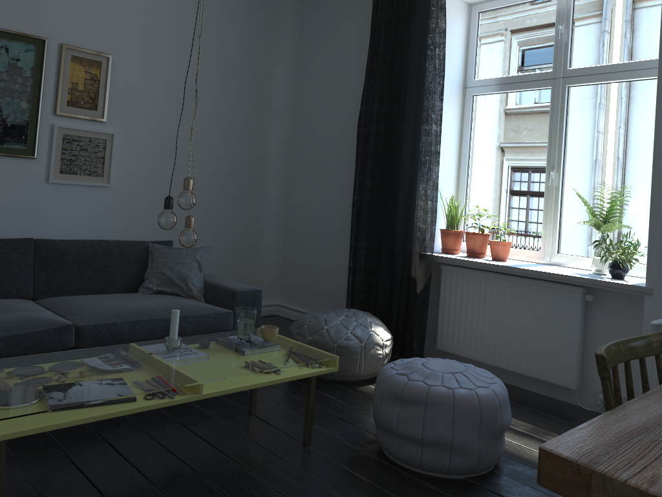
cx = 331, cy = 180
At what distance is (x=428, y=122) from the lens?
4023 mm

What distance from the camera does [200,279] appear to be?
3.87 m

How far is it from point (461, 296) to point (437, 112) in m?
1.27

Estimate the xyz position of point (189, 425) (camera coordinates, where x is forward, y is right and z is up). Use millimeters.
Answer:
(2652, -661, -1140)

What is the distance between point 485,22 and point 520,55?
436 millimetres

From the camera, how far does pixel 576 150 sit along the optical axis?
3870 millimetres

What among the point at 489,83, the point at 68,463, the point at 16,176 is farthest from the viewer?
the point at 489,83

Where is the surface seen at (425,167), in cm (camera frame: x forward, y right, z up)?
(401, 66, 9)

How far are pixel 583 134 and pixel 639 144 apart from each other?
1.18 feet

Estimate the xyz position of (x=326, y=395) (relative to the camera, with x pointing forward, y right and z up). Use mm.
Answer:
(3194, -27, -1206)

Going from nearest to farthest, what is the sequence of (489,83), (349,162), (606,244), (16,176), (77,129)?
1. (606,244)
2. (16,176)
3. (77,129)
4. (489,83)
5. (349,162)

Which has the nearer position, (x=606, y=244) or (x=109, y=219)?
(x=606, y=244)

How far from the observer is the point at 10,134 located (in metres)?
3.73

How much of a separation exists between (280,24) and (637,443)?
15.5 ft

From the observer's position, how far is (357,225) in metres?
4.45

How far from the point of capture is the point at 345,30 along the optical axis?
4924 mm

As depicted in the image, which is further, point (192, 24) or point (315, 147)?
point (315, 147)

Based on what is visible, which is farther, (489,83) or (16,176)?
(489,83)

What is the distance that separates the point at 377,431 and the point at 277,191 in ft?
9.75

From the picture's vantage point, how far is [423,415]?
234 cm

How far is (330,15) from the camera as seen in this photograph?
16.7 ft

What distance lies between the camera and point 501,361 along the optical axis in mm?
3637

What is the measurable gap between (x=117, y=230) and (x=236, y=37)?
1895 millimetres
